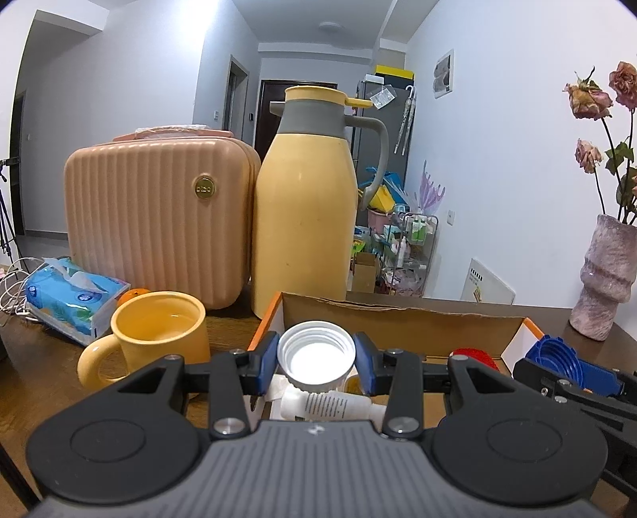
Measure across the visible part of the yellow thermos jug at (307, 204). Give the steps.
Actual size ≈ 12.9 cm
Endpoints: (254, 195), (355, 213)
Size in the image = √((355 - 254)² + (213 - 195)²) = 103 px
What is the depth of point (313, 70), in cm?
378.6
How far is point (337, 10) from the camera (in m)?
2.38
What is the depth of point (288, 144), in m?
0.33
